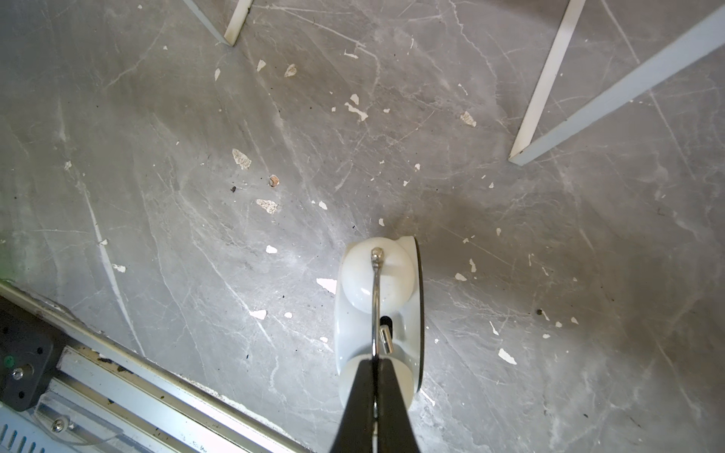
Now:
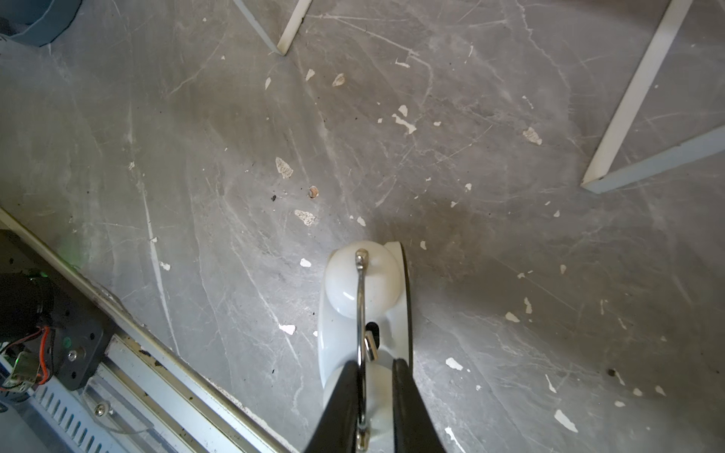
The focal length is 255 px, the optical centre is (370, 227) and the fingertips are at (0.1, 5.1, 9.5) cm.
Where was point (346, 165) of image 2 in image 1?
[304, 153]
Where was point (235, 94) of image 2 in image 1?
[182, 86]
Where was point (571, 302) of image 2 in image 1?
[506, 258]
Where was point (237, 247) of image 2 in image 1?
[199, 241]
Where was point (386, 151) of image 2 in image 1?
[341, 138]
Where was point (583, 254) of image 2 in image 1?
[514, 217]
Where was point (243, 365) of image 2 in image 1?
[215, 356]
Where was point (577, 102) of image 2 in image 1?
[502, 88]
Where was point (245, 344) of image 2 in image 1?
[216, 334]
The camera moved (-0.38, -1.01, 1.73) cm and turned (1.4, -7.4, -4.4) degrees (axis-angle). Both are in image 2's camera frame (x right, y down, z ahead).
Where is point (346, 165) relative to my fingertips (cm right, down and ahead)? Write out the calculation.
In image 1: (304, 153)
Lens distortion: small
With the camera's turn undone = (304, 153) rotated by (-1.4, 7.4, 4.4) degrees = (344, 158)
Shift in y = 158 - 165 = -7 px, too small to triangulate
Depth by eye ≈ 22.1 cm
Right of the camera ≈ -2.1 cm
Down from the camera ≈ -5.1 cm
Offset = (right, down, depth) - fingertips = (-2.1, -5.1, 22.1) - (0.1, 5.1, 9.5) = (-2.2, -10.2, 12.6) cm
If I closed now, would that point be between the fingertips? no
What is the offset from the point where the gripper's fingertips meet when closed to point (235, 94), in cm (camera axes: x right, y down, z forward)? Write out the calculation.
In image 1: (182, 86)
Lens distortion: small
With the camera's turn undone = (182, 86) rotated by (-1.4, 7.4, 4.4) degrees = (240, 93)
Shift in x = 240 - 235 = 5 px, too small to triangulate
Depth by eye ≈ 24.9 cm
Right of the camera ≈ -13.3 cm
Down from the camera ≈ -12.1 cm
Offset = (right, down, depth) - fingertips = (-13.3, -12.1, 24.9) - (0.1, 5.1, 9.5) = (-13.4, -17.2, 15.4) cm
If I closed now, would that point be between the fingertips? no
